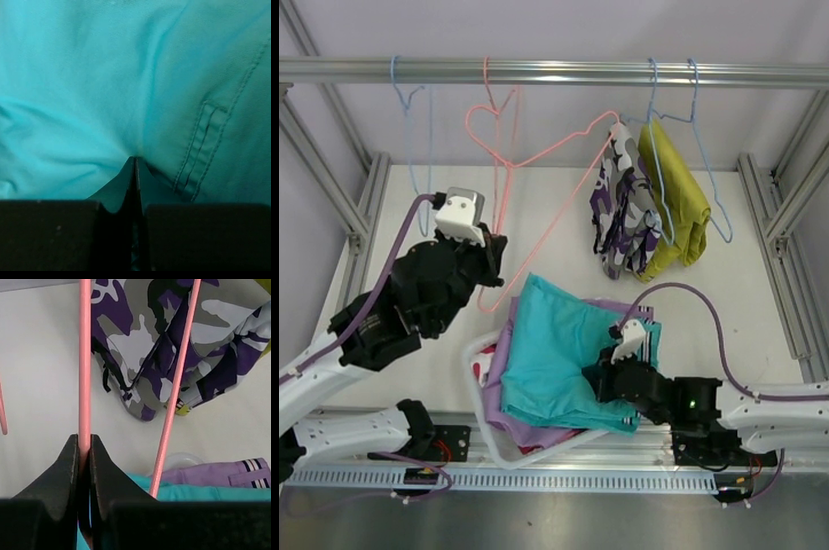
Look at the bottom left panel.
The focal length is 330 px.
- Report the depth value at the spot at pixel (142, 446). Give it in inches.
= 22
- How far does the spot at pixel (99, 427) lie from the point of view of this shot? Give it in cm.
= 57
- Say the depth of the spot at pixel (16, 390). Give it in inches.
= 22
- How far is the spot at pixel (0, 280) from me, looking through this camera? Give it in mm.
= 649
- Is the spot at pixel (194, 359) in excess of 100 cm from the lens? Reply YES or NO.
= NO.
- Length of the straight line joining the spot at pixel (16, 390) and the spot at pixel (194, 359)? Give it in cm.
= 31
